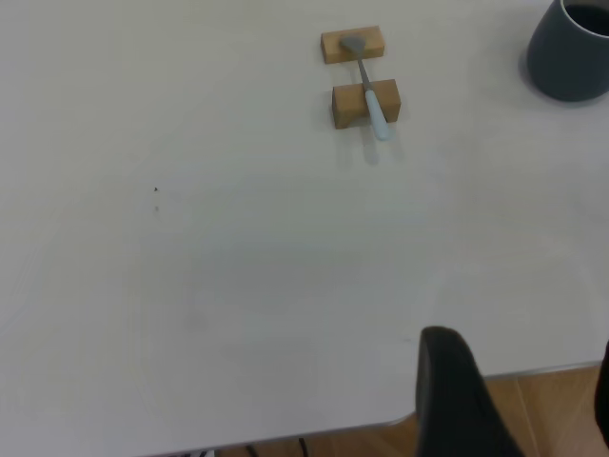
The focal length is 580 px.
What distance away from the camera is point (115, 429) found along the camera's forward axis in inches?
17.44

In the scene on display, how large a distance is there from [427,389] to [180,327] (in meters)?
0.400

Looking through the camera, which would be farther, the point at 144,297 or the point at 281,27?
the point at 281,27

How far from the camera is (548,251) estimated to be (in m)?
0.507

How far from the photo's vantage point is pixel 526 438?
1171 millimetres

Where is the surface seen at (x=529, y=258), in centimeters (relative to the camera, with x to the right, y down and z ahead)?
(18.8, 2.0, 50.4)

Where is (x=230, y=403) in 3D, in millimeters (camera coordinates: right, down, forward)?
(-62, 129, 451)

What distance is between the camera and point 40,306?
487 millimetres

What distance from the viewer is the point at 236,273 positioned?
19.63 inches

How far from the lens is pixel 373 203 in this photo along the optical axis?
52.9 cm

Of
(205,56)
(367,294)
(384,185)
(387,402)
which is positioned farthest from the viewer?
(205,56)

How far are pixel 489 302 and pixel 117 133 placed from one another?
0.376 meters

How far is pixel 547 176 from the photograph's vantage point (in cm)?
54.1

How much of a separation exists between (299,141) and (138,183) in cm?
15.5

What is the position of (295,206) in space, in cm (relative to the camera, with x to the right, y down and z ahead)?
(-1.4, -2.7, 52.8)

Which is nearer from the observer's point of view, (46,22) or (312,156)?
(312,156)

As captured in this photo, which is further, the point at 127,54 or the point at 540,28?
the point at 127,54

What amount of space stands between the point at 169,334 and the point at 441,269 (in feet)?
0.764

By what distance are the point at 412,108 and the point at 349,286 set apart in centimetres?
20.0

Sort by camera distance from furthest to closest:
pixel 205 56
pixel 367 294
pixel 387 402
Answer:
pixel 205 56 → pixel 367 294 → pixel 387 402

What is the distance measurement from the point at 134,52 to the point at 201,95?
9.2 cm

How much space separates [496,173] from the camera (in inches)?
21.38

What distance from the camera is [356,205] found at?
528 millimetres
